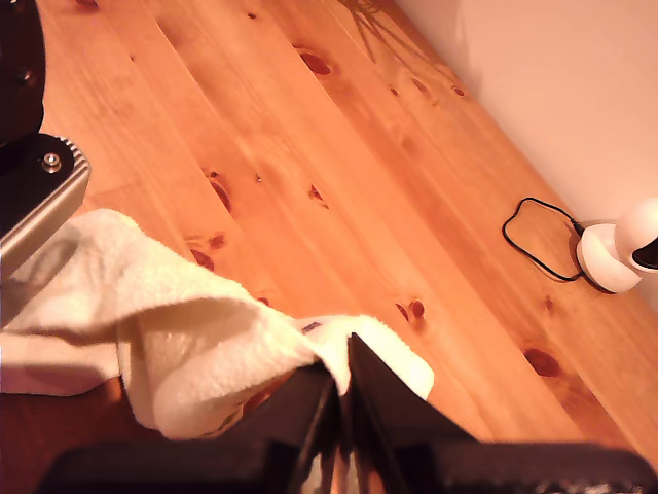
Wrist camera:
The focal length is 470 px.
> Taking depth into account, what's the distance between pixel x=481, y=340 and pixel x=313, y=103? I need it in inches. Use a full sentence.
The actual distance between pixel x=481, y=340 and pixel x=313, y=103 is close to 12.4 inches.
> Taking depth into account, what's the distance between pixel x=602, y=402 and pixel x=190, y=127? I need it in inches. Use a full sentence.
The actual distance between pixel x=602, y=402 and pixel x=190, y=127 is close to 19.4 inches.
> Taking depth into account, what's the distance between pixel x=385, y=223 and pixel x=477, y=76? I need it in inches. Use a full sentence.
The actual distance between pixel x=385, y=223 and pixel x=477, y=76 is close to 12.1 inches.
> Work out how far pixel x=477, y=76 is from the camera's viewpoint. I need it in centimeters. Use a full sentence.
Pixel x=477, y=76 is at a depth of 65.2 centimeters.
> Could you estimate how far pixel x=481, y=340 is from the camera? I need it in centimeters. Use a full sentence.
Pixel x=481, y=340 sits 45.6 centimeters from the camera.
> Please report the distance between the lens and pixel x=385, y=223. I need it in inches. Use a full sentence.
Relative to the camera, pixel x=385, y=223 sits at a depth of 19.1 inches.
